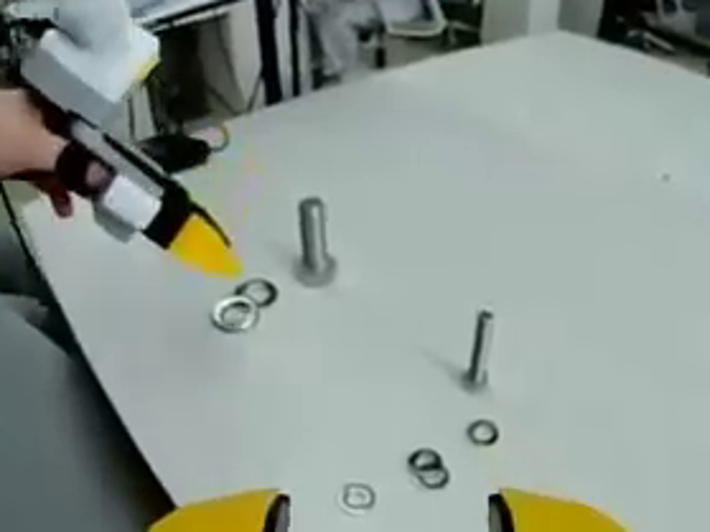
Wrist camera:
Q: If I drew a straight line from the surface at (x=693, y=309) to the surface at (x=433, y=426), how long would it be in cm?
A: 24.7 cm.
Q: Is the surface at (x=433, y=426) or the surface at (x=578, y=70) the nearer one?
A: The surface at (x=433, y=426).
Q: Distance of the surface at (x=652, y=21) relative to the surface at (x=268, y=436) in cm?
A: 496.4 cm.
Q: How much more depth does the surface at (x=652, y=21) have than the surface at (x=693, y=309) in cm?
A: 347.4 cm.
Q: Which is closer to where the photo was taken from, the surface at (x=268, y=436) or the surface at (x=54, y=42)?
A: The surface at (x=54, y=42).
Q: How far into the scene is the surface at (x=288, y=319), counting from the camera in cm?
A: 39.4 cm.
Q: How far is the surface at (x=288, y=319) away from the surface at (x=578, y=70) in cm?
A: 79.0 cm.
